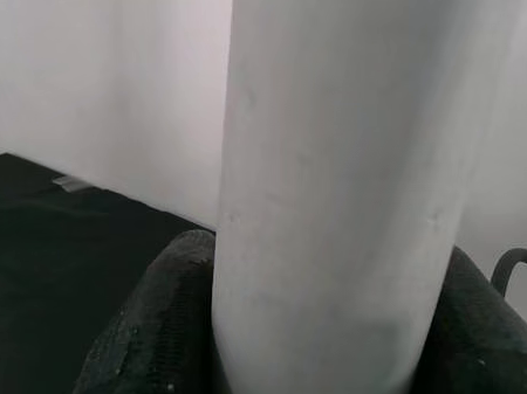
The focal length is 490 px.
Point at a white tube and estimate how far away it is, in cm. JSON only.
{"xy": [371, 19], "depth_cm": 5.2}
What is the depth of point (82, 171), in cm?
76.5
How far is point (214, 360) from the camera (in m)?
0.070
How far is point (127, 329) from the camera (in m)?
0.064
